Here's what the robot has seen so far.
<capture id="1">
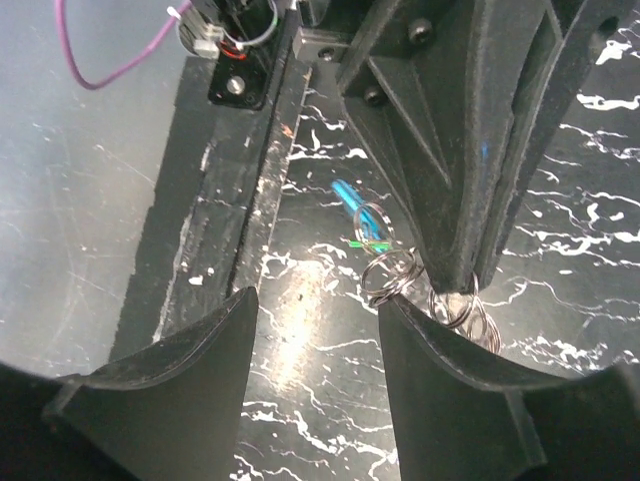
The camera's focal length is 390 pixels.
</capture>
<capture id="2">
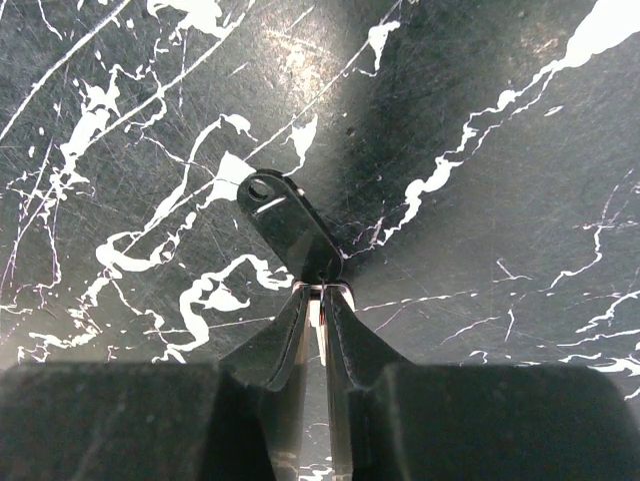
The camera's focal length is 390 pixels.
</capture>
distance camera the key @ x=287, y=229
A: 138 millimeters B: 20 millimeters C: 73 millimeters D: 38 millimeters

A

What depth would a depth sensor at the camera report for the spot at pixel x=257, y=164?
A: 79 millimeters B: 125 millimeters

B

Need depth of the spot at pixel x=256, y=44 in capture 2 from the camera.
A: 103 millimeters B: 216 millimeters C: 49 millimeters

A

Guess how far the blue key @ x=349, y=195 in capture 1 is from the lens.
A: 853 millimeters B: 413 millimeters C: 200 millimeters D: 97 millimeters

B

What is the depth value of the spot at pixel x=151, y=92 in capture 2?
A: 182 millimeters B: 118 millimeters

B

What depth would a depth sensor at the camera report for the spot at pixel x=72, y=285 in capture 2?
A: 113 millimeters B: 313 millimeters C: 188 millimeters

C

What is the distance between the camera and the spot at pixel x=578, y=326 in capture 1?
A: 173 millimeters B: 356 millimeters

B

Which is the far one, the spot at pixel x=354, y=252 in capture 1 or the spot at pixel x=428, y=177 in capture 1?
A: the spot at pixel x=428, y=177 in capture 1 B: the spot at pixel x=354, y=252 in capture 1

B

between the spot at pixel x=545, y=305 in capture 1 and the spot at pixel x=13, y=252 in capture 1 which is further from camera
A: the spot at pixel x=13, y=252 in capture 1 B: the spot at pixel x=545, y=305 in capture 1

A

